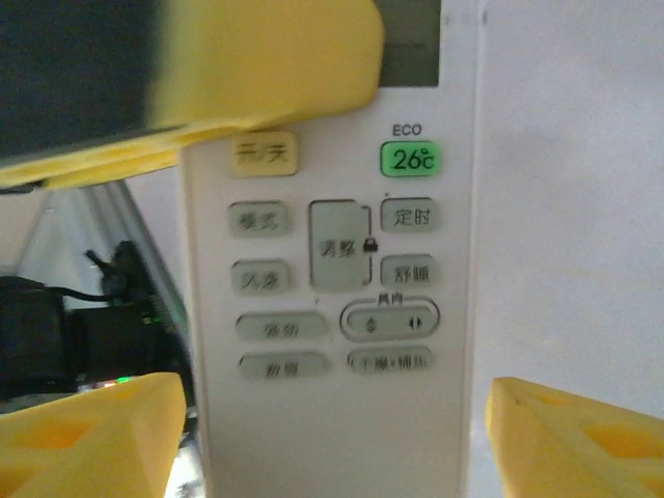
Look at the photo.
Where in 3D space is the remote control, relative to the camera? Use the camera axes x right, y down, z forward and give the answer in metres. (0.000, 0.031, 0.075)
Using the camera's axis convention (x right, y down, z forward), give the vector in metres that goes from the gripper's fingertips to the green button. (0.012, -0.049, -0.026)
